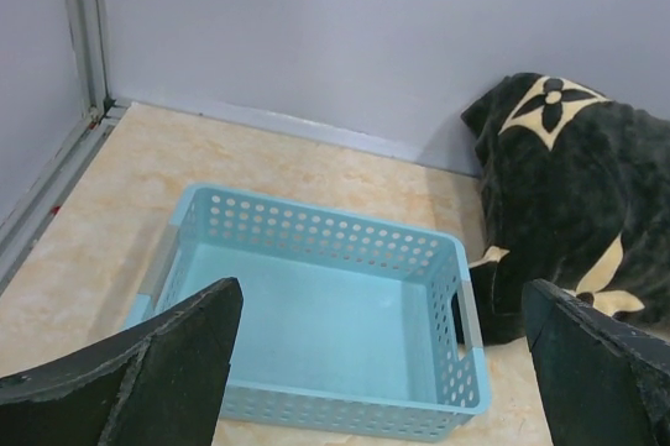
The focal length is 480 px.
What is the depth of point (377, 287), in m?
0.560
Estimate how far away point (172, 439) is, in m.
0.102
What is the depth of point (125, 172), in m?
0.582
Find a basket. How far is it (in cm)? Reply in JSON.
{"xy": [330, 334], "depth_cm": 49.6}
